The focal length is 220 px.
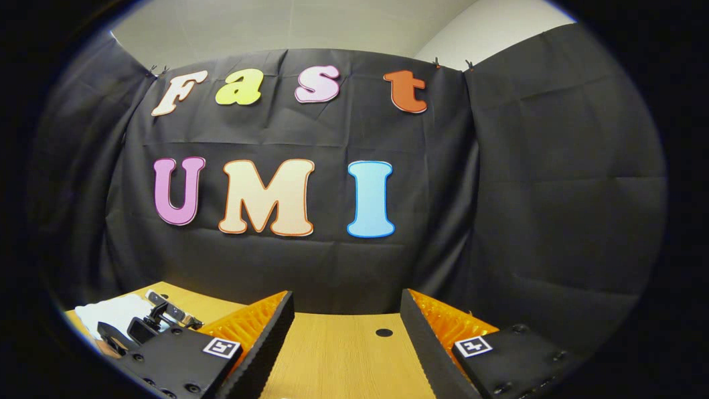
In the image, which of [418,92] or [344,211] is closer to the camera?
[344,211]

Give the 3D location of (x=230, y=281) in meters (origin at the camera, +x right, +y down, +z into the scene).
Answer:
(-0.468, 0.353, 0.664)

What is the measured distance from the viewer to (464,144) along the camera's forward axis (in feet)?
2.739

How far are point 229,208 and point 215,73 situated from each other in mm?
868

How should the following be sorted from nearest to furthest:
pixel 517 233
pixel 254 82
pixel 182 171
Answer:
pixel 517 233 < pixel 182 171 < pixel 254 82

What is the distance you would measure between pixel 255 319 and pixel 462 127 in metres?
1.025

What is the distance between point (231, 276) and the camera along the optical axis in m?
0.667

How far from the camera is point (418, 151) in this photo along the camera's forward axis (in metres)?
0.814

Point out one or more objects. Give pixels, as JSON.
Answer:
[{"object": "white cloth", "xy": [111, 310]}]

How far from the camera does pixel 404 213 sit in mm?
770

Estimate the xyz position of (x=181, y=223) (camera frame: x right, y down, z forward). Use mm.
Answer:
(-695, 109, 656)

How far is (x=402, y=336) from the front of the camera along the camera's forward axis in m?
0.514

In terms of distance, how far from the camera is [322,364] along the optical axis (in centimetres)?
37.9

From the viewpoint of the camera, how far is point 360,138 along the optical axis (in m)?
0.814

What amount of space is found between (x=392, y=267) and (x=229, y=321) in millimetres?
708

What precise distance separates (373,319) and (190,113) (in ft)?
4.181

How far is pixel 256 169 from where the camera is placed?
2.446ft

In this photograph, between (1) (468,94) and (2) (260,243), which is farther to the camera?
(1) (468,94)
